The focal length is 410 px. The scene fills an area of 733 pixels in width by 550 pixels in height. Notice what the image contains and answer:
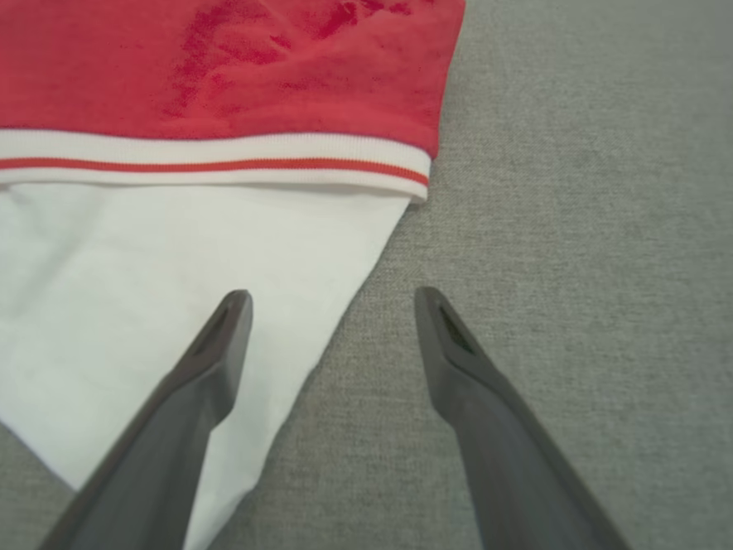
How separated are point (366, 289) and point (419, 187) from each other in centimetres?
3.9

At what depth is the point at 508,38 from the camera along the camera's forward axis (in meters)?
0.201

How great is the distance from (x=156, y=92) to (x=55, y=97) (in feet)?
0.109

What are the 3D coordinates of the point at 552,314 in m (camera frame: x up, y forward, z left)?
(-0.011, 0.125, -0.053)

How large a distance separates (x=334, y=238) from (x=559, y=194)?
0.262ft

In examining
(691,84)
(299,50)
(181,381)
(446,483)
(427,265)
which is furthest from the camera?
(691,84)

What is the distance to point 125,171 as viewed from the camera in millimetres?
129

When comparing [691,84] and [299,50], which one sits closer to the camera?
[299,50]

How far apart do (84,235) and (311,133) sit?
0.083 m

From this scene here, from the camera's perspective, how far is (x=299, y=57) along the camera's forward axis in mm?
142

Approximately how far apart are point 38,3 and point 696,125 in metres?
0.254

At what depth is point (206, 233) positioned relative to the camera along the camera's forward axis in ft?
0.420

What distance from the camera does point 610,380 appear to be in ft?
0.385

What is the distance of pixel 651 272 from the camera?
0.134 m

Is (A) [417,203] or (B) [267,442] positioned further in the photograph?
(A) [417,203]

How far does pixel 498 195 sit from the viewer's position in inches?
5.73

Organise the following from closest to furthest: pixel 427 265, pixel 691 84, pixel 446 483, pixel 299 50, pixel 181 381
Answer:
pixel 181 381
pixel 446 483
pixel 427 265
pixel 299 50
pixel 691 84

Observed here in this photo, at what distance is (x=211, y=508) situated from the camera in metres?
0.095

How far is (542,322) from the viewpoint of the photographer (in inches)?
4.87

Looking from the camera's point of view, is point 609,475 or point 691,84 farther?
point 691,84

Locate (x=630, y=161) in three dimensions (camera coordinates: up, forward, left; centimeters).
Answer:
(4.2, 15.9, -9.6)

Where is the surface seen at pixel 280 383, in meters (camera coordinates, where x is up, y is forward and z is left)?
(-0.029, 0.110, 0.023)

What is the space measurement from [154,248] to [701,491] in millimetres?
164
